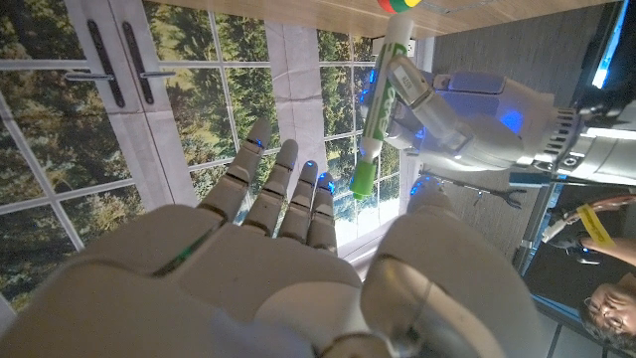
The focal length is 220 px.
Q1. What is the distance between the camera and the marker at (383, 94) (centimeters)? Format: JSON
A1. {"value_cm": 16.5}

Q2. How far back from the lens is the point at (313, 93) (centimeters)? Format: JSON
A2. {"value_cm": 63.0}

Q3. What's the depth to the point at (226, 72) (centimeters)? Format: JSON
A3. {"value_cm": 49.0}

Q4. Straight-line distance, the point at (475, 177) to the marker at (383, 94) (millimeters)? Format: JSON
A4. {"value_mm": 1906}

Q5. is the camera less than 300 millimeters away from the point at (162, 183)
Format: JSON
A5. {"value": false}

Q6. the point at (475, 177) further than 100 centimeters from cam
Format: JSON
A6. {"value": true}

